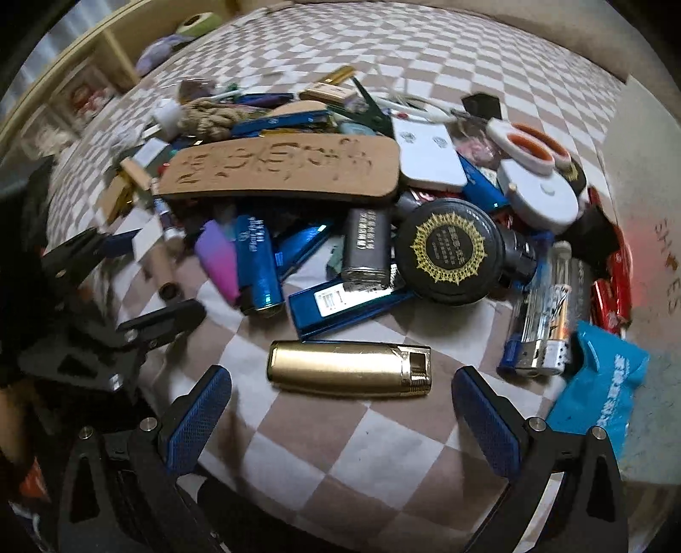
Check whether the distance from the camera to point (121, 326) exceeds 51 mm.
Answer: yes
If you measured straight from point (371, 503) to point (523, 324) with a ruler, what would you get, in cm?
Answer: 11
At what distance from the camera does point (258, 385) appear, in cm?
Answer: 12
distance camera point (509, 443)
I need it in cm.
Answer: 6
